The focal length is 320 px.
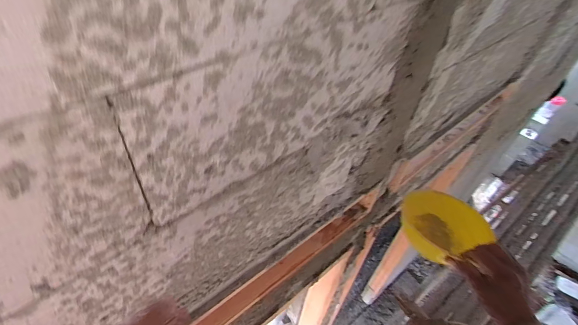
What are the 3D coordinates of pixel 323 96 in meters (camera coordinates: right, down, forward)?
(0.053, -0.101, 0.492)

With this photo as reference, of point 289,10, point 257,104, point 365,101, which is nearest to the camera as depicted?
point 289,10

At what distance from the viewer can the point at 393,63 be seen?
0.58 metres

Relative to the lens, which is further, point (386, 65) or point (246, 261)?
point (246, 261)

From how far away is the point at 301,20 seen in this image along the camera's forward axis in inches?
14.41

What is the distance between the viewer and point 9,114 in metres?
0.23

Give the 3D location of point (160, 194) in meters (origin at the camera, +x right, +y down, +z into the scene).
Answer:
(-0.153, 0.038, 0.380)

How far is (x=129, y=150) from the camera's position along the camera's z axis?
1.044 feet

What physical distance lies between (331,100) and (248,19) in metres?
0.23

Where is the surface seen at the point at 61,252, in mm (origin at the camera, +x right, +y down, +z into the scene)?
(-235, 93, 330)

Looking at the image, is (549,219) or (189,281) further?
(549,219)

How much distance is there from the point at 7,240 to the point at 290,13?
0.35 meters

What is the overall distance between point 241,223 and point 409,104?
1.464ft

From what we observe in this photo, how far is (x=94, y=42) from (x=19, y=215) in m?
0.17

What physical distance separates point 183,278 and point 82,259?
193mm

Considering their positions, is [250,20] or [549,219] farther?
[549,219]

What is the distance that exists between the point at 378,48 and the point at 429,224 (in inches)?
12.26

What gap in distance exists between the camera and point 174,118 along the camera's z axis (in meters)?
0.33

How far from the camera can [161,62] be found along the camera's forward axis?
28.6cm

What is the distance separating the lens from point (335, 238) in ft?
3.08

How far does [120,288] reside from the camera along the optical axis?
16.91 inches

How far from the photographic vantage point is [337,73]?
47.6 centimetres

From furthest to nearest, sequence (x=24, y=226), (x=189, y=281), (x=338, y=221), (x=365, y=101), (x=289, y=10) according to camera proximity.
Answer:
(x=338, y=221) > (x=365, y=101) > (x=189, y=281) > (x=289, y=10) > (x=24, y=226)
